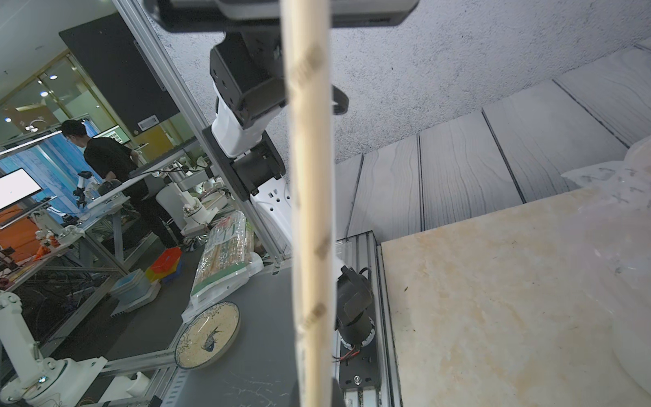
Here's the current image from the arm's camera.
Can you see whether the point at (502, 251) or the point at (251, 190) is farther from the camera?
The point at (502, 251).
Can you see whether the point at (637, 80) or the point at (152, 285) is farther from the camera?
The point at (152, 285).
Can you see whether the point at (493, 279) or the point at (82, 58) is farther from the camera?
The point at (82, 58).
